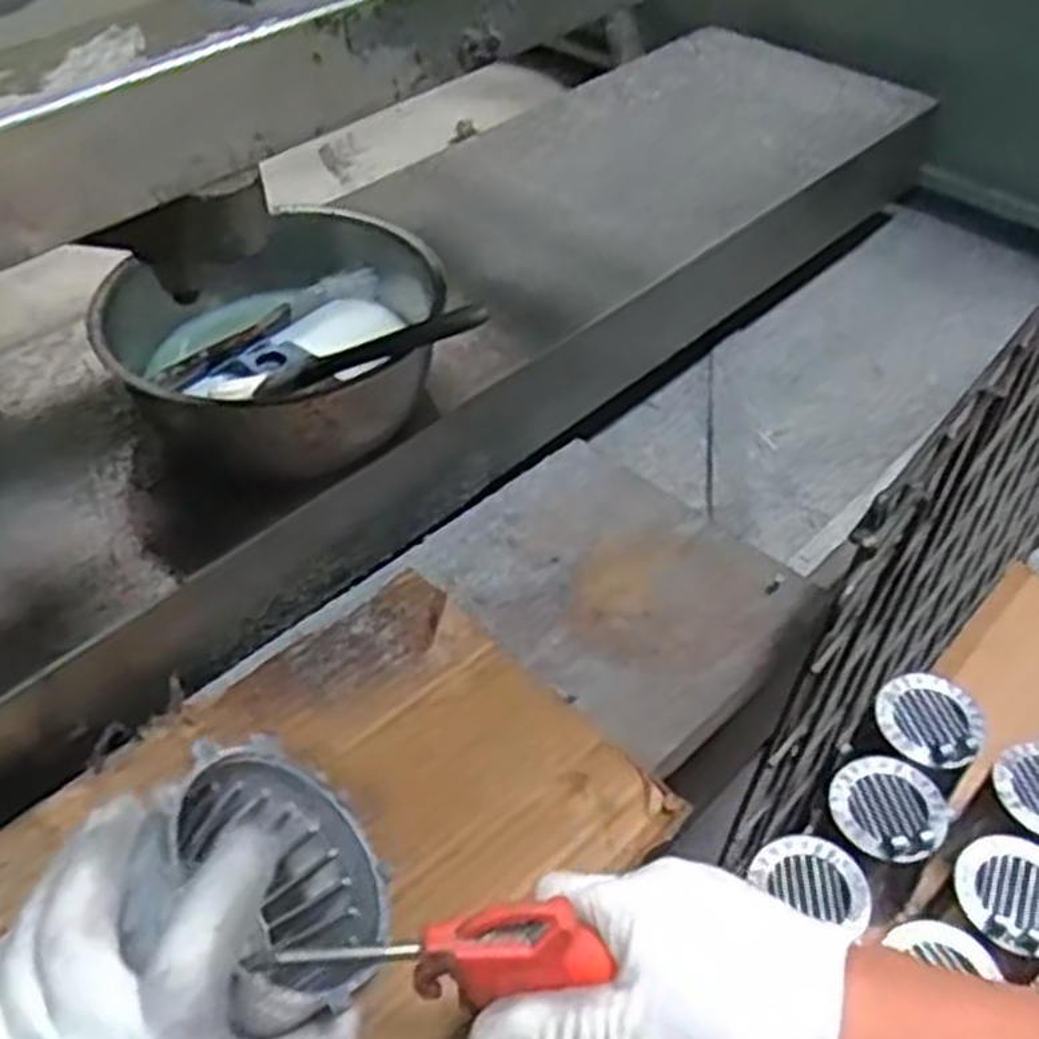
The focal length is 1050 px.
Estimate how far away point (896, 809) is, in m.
0.808
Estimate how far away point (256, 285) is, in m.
0.567
